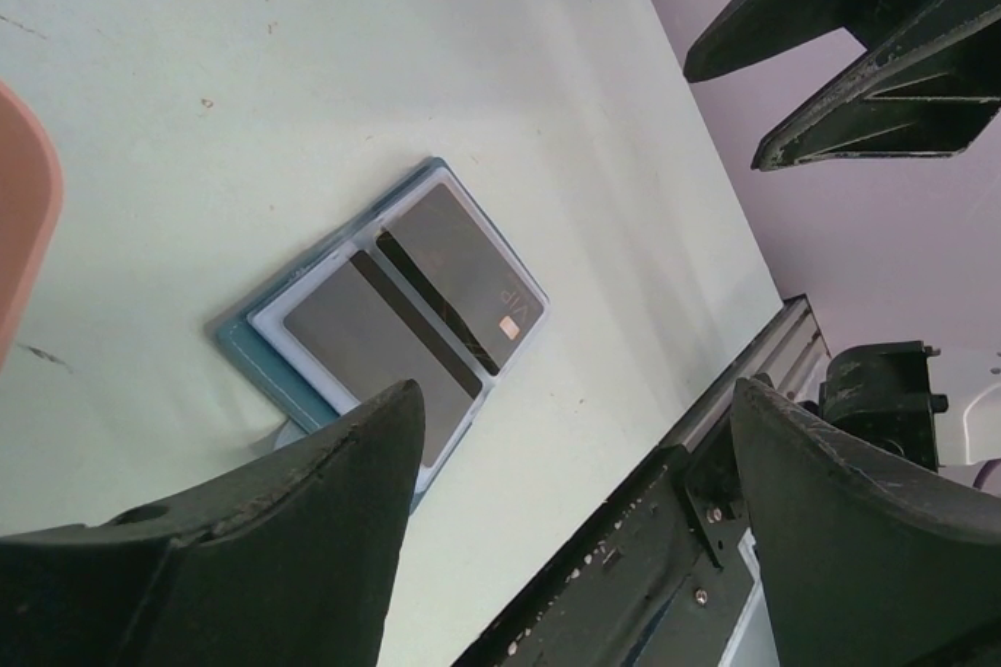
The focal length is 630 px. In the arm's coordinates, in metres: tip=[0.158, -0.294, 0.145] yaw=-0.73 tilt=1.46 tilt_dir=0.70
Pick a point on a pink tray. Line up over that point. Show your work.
Pink tray: at (10, 168)
Where the gripper would land: (291, 490)
Gap right in the image ≈ -0.108 m
Gap up in the image ≈ 0.061 m
Image right, in the arm's axes = (cos(yaw), sin(yaw)) = (cos(-0.73), sin(-0.73)) = (0.745, -0.667)
Image up, in the arm's axes = (-sin(yaw), cos(yaw)) = (0.667, 0.745)
Move = gap right × image right + gap up × image up = -0.108 × (0.745, -0.667) + 0.061 × (0.667, 0.745) = (-0.040, 0.117) m
New position = tip + move = (0.158, -0.294) + (-0.040, 0.117) = (0.118, -0.177) m
Distance to move = √((-0.040)² + 0.117²) = 0.124 m
Lined up before the move (within 0.02 m)? 0.124 ≥ 0.02, so no
